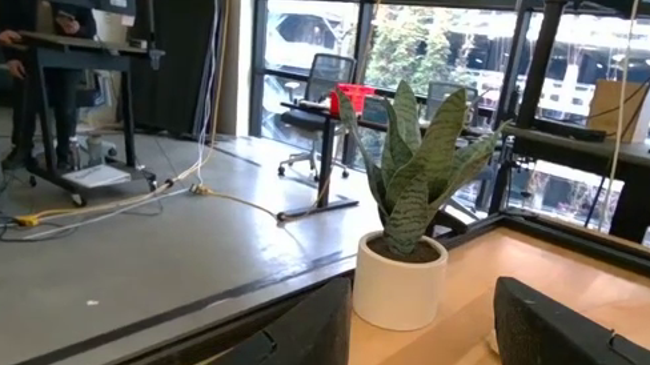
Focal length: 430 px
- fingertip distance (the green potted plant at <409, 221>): 32.4 centimetres
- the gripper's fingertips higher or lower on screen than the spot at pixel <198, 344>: higher
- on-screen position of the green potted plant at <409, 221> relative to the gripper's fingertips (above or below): above
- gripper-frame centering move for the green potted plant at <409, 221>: right 1.2 centimetres / down 8.9 centimetres
